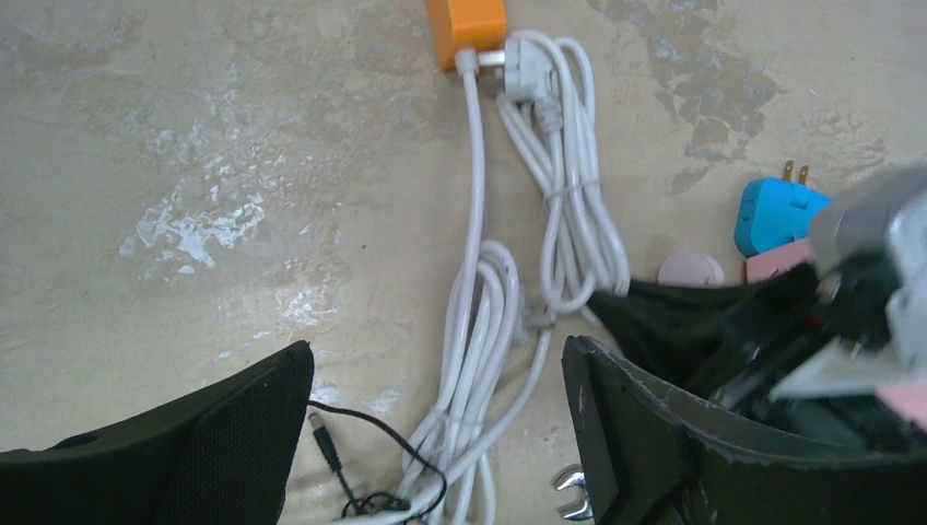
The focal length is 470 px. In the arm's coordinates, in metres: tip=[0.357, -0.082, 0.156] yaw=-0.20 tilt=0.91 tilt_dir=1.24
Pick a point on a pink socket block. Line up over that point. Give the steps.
Pink socket block: pixel (771, 259)
Spot straight below the gripper: (417, 318)
Error right in the picture: about 0.228 m
Error up in the picture: about 0.037 m
Picture right, in the arm's axes = (cos(yaw), sin(yaw)) = (cos(-0.20), sin(-0.20)) = (0.980, -0.199)
Picture up, in the arm's axes = (-sin(yaw), cos(yaw)) = (0.199, 0.980)
Move = error right * picture right + error up * picture up = 0.228 * (0.980, -0.199) + 0.037 * (0.199, 0.980) = (0.231, -0.009) m
Goal = tip + move = (0.357, -0.082) + (0.231, -0.009) = (0.588, -0.091) m
Distance to move = sqrt(0.231^2 + (-0.009)^2) = 0.231 m
Lined up before moving (within 0.02 m)? 0.231 >= 0.02, so no
